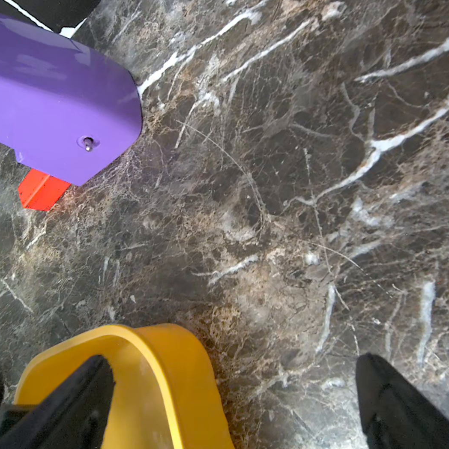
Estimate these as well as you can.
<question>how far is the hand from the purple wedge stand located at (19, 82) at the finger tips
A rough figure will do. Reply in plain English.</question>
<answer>Right now, the purple wedge stand located at (19, 82) is 23 centimetres from the gripper tips.</answer>
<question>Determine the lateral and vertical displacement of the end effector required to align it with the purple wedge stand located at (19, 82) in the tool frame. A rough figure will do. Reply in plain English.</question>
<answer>To center the purple wedge stand located at (19, 82) on the tool axis, the gripper moves 16 centimetres left and 7 centimetres up.</answer>
